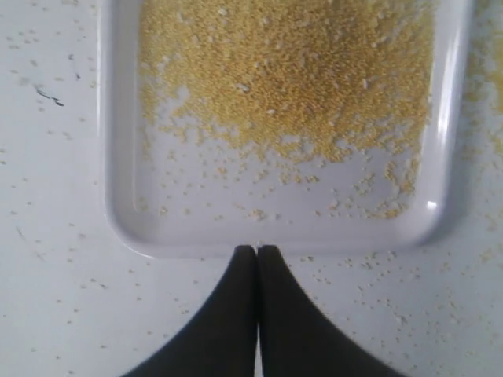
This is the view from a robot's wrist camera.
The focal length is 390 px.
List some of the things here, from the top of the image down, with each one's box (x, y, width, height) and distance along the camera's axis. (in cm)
- white plastic tray: [99, 0, 375, 258], 20.5 cm
- yellow grain: [139, 0, 295, 163], 20.4 cm

